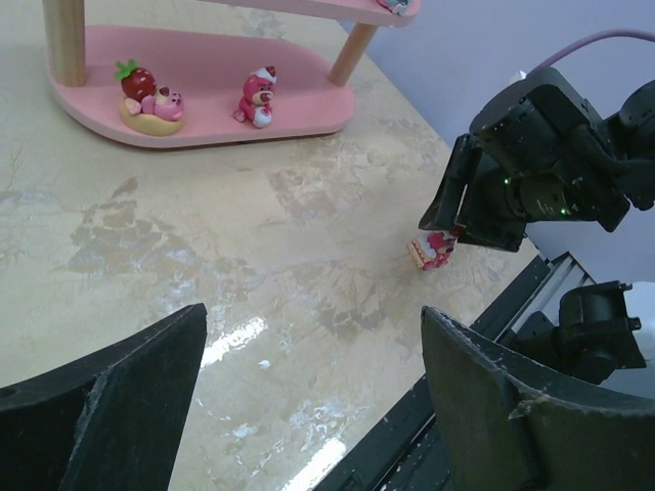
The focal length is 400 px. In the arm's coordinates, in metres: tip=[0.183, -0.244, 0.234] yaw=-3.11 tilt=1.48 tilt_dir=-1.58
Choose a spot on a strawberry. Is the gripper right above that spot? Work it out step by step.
Strawberry: pixel (137, 81)
Where the gripper would land: (202, 433)
Offset right in the picture ≈ -0.128 m
Offset up in the picture ≈ 0.278 m
Picture right, in the arm's axes = (cos(yaw), sin(yaw)) = (cos(-3.11), sin(-3.11)) = (-1.000, -0.032)
Picture up, in the arm's axes = (-sin(yaw), cos(yaw)) = (0.032, -1.000)
Move = offset right × picture right + offset up × picture up = -0.128 × (-1.000, -0.032) + 0.278 × (0.032, -1.000) = (0.137, -0.274) m
New position = tip + move = (0.183, -0.244) + (0.137, -0.274) = (0.320, -0.518) m
Distance to move = √(0.137² + (-0.274)²) = 0.306 m
Lined up (within 0.02 m)? 0.306 ≥ 0.02, so no
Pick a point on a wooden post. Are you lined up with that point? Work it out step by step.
Wooden post: pixel (59, 43)
Where the gripper would land: (202, 433)
Offset right in the picture ≈ -0.199 m
Offset up in the picture ≈ 0.295 m
Picture right, in the arm's axes = (cos(yaw), sin(yaw)) = (cos(-3.11), sin(-3.11)) = (-1.000, -0.032)
Picture up, in the arm's axes = (-sin(yaw), cos(yaw)) = (0.032, -1.000)
Move = offset right × picture right + offset up × picture up = -0.199 × (-1.000, -0.032) + 0.295 × (0.032, -1.000) = (0.208, -0.289) m
New position = tip + move = (0.183, -0.244) + (0.208, -0.289) = (0.391, -0.533) m
Distance to move = √(0.208² + (-0.289)²) = 0.356 m
Lined up (within 0.02 m)? 0.356 ≥ 0.02, so no
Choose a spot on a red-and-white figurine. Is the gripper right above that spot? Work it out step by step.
Red-and-white figurine: pixel (256, 109)
Where the gripper would land: (202, 433)
Offset right in the picture ≈ -0.012 m (measured in the arm's xy plane; from this camera angle, the point appears right of the landing spot)
Offset up in the picture ≈ 0.336 m
Picture right, in the arm's axes = (cos(yaw), sin(yaw)) = (cos(-3.11), sin(-3.11)) = (-1.000, -0.032)
Picture up, in the arm's axes = (-sin(yaw), cos(yaw)) = (0.032, -1.000)
Move = offset right × picture right + offset up × picture up = -0.012 × (-1.000, -0.032) + 0.336 × (0.032, -1.000) = (0.023, -0.336) m
New position = tip + move = (0.183, -0.244) + (0.023, -0.336) = (0.206, -0.580) m
Distance to move = √(0.023² + (-0.336)²) = 0.337 m
Lined up (within 0.02 m)? 0.337 ≥ 0.02, so no
